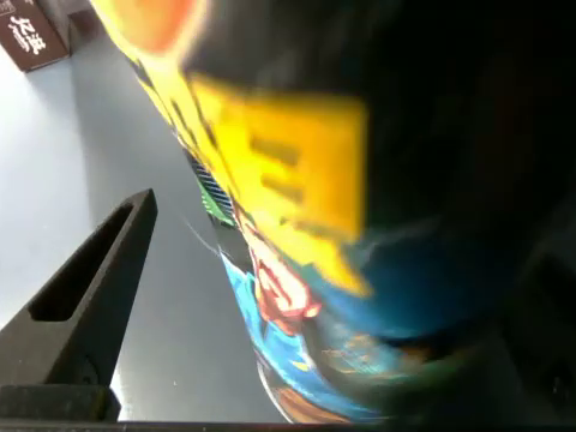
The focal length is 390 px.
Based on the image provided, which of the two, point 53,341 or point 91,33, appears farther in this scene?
point 91,33

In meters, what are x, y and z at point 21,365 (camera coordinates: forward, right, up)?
(0.065, -0.044, -0.025)

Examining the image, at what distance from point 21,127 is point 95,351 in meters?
0.28

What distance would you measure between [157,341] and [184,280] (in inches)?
1.25

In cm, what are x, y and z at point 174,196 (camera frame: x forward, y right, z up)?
(23.2, -6.7, 1.2)

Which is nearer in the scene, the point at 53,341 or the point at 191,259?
the point at 53,341

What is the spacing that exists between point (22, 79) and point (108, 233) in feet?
1.04

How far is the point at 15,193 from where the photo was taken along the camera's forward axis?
25.2 cm

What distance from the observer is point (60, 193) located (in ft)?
0.81

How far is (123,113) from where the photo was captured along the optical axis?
0.29 metres

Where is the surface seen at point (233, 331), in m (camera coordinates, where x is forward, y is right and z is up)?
(0.179, -0.025, -0.052)

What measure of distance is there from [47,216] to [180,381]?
139 millimetres

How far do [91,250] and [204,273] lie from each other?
11.0cm

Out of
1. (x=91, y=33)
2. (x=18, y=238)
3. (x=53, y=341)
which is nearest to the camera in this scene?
(x=53, y=341)

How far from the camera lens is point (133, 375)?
174 millimetres

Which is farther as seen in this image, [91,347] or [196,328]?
[196,328]

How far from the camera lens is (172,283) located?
198mm

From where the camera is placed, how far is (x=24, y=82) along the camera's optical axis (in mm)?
327

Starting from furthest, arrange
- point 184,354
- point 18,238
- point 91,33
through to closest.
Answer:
1. point 91,33
2. point 18,238
3. point 184,354

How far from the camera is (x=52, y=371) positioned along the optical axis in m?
0.07

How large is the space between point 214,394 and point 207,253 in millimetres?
69

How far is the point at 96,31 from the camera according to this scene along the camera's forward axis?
0.35 m

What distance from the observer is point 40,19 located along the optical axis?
29.5 centimetres
